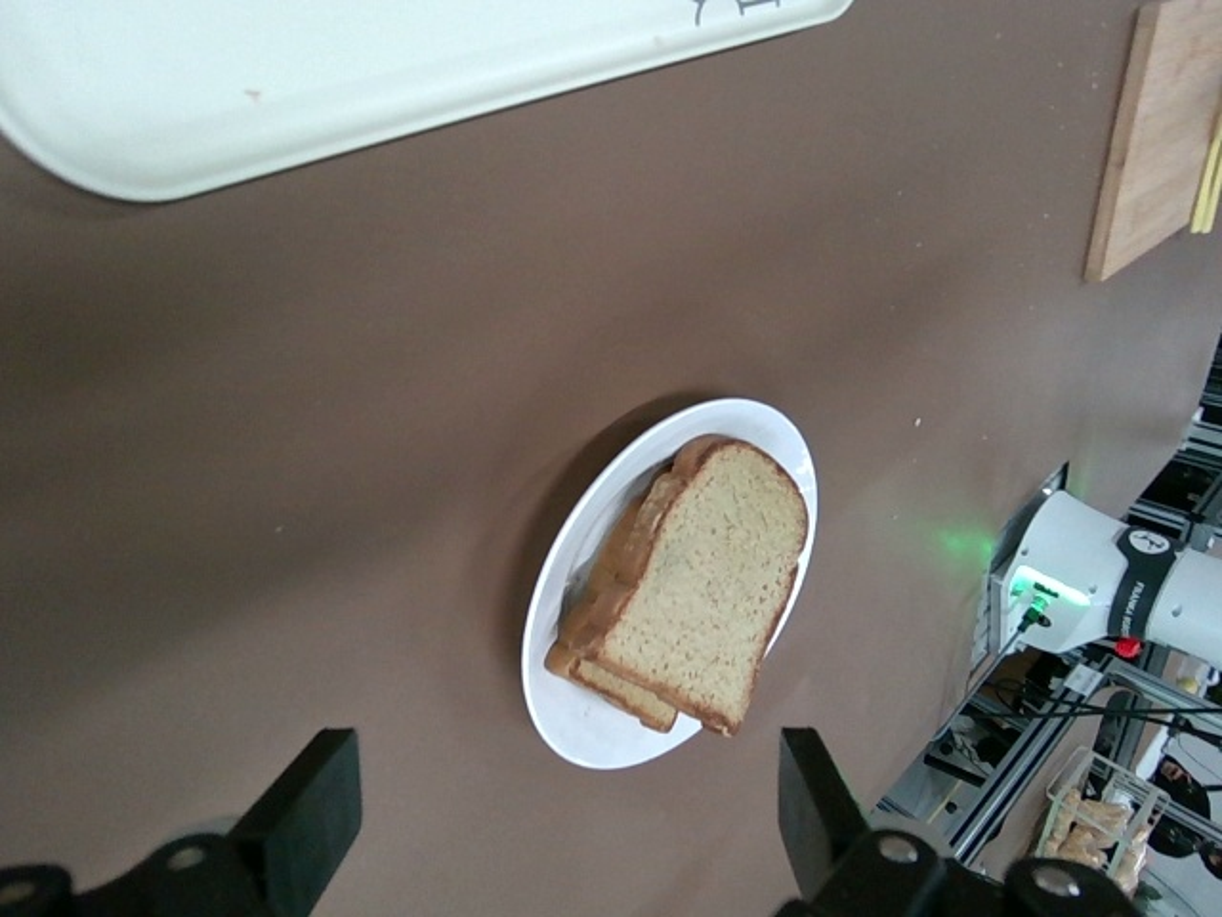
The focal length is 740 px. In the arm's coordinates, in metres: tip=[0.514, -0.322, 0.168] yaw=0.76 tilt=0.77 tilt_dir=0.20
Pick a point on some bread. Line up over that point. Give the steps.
Bread: at (680, 625)
Where the gripper would land: (307, 481)
Gap right in the picture ≈ 0.144 m
Gap up in the picture ≈ -0.110 m
Picture right, in the arm's axes = (cos(yaw), sin(yaw)) = (cos(0.76), sin(0.76)) = (0.725, 0.689)
Picture up, in the arm's axes = (-sin(yaw), cos(yaw)) = (-0.689, 0.725)
Move = gap right × picture right + gap up × picture up = 0.144 × (0.725, 0.689) + (-0.110) × (-0.689, 0.725) = (0.180, 0.019) m
New position = tip + move = (0.514, -0.322) + (0.180, 0.019) = (0.694, -0.303) m
Length of the move = √(0.180² + 0.019²) = 0.181 m
Already lined up (within 0.02 m)? 0.181 ≥ 0.02, so no
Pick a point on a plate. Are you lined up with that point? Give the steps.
Plate: at (592, 734)
Where the gripper would land: (307, 481)
Gap right in the picture ≈ 0.110 m
Gap up in the picture ≈ -0.187 m
Picture right, in the arm's axes = (cos(yaw), sin(yaw)) = (cos(0.76), sin(0.76)) = (0.725, 0.689)
Picture up, in the arm's axes = (-sin(yaw), cos(yaw)) = (-0.689, 0.725)
Move = gap right × picture right + gap up × picture up = 0.110 × (0.725, 0.689) + (-0.187) × (-0.689, 0.725) = (0.209, -0.060) m
New position = tip + move = (0.514, -0.322) + (0.209, -0.060) = (0.723, -0.382) m
Length of the move = √(0.209² + (-0.060)²) = 0.217 m
Lined up (within 0.02 m)? 0.217 ≥ 0.02, so no
